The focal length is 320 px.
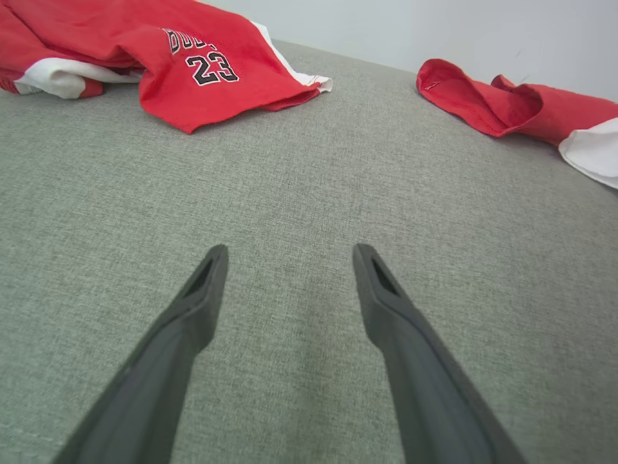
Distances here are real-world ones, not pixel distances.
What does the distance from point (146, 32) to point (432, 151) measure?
21.4cm

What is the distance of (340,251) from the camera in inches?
6.40

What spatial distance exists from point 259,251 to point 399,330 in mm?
94

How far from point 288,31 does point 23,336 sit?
1.907 ft

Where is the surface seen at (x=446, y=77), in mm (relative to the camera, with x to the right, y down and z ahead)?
(128, -145, 301)

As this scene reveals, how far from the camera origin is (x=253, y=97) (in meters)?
0.221

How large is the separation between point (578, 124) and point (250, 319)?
0.297m

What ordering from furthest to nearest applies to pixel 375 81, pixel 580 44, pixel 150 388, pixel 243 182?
1. pixel 580 44
2. pixel 375 81
3. pixel 243 182
4. pixel 150 388

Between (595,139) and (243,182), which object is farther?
(595,139)

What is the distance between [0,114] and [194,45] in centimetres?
14.2

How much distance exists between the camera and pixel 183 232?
15.2 centimetres

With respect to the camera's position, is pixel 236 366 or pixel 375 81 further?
pixel 375 81

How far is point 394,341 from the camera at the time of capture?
74 millimetres

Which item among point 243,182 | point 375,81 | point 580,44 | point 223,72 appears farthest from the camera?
point 580,44

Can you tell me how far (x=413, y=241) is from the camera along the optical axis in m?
0.175

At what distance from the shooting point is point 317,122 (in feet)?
0.760

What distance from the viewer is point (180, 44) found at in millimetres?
220

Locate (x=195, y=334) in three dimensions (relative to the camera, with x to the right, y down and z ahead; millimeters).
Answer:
(-30, 27, 78)

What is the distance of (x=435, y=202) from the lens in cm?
19.7

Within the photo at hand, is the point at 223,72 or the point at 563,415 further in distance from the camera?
the point at 223,72

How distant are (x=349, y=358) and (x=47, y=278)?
14.0 centimetres

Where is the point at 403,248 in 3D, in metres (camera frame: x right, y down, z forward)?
(0.050, 0.009, 0.171)

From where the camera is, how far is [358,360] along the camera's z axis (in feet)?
0.440
